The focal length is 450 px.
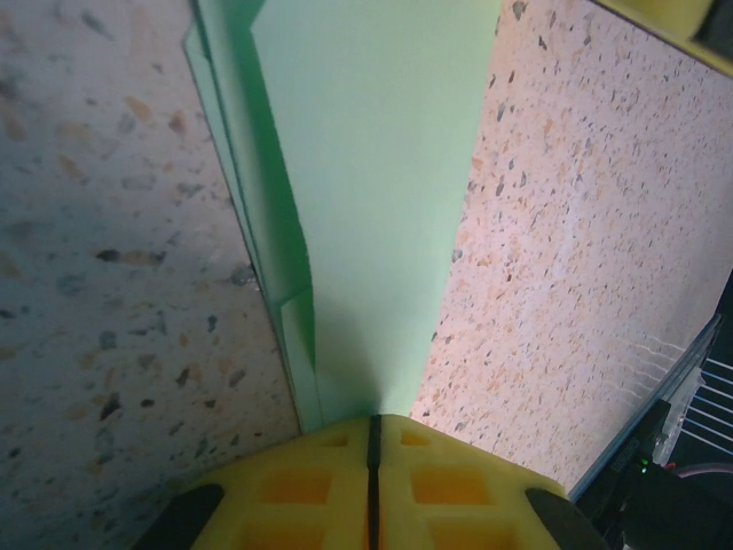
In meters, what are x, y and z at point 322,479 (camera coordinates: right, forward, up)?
(-0.007, 0.068, -0.031)

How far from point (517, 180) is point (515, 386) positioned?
7.4cm

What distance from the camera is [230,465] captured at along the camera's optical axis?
2.62 inches

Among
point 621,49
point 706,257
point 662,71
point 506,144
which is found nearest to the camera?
point 506,144

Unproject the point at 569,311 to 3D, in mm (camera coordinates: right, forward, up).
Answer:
(72, 157, -13)

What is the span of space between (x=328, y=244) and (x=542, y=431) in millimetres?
154

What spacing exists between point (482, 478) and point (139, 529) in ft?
0.16

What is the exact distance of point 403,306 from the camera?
87 mm

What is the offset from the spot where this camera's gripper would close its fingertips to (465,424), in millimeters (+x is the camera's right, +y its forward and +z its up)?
(27, 35, -9)

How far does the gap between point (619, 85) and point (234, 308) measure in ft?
0.41

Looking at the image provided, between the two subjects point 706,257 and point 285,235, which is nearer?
point 285,235

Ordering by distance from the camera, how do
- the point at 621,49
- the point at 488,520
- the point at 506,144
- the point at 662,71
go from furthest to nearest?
1. the point at 662,71
2. the point at 621,49
3. the point at 506,144
4. the point at 488,520

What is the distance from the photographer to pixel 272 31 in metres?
0.05

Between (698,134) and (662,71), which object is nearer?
(662,71)

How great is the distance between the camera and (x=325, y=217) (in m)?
0.07

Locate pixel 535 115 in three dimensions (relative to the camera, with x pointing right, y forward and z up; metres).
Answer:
(0.038, 0.099, 0.036)

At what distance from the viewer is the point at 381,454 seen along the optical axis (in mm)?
71

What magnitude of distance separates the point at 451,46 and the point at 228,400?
0.07 m

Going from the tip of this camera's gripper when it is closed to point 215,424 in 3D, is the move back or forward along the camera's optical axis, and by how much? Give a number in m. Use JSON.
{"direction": "back", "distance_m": 0.027}

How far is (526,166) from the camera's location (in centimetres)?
10.4

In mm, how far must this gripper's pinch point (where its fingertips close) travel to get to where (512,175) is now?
65

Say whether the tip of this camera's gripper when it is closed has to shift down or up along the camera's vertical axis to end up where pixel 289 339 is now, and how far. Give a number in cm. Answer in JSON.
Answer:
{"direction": "up", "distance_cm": 2.4}

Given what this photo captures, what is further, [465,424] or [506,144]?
[465,424]

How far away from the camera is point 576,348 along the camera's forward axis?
17.7 cm

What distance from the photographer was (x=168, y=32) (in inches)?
1.80

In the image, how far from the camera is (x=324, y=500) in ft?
0.22
